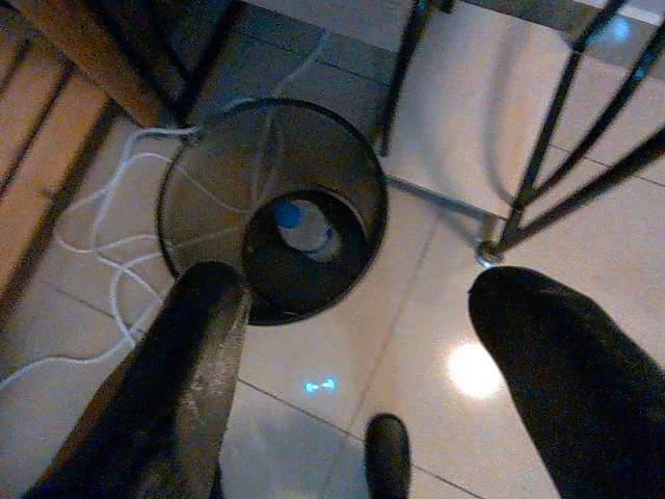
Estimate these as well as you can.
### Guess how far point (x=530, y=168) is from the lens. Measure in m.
0.588 metres

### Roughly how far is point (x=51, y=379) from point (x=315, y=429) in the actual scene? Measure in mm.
455 millimetres

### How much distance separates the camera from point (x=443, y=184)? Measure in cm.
63.1 centimetres

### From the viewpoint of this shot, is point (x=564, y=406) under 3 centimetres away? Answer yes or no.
no

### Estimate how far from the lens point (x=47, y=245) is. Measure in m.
0.730 metres

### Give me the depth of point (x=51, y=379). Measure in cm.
70.2 centimetres

